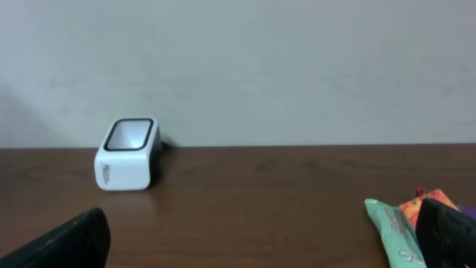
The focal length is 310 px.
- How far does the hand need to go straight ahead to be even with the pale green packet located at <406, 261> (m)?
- Roughly 0.161 meters
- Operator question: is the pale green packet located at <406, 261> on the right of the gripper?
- Yes
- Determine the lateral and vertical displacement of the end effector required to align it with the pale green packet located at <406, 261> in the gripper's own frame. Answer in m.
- Right 0.159 meters, down 0.200 meters
